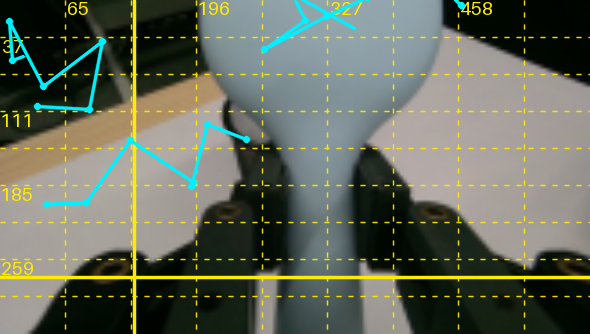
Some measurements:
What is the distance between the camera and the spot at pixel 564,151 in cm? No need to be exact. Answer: 34 cm
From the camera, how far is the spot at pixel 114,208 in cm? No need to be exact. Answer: 29 cm
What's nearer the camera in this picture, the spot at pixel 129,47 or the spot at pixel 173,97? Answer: The spot at pixel 173,97
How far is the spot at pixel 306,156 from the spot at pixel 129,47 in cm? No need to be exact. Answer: 202 cm
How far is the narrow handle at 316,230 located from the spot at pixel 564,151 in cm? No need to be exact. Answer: 39 cm
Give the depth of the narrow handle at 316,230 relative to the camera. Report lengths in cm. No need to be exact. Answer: 9 cm
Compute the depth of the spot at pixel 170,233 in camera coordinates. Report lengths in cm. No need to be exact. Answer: 27 cm
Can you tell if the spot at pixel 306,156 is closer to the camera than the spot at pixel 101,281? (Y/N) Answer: N
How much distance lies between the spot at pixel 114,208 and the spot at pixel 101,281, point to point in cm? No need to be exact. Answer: 27 cm
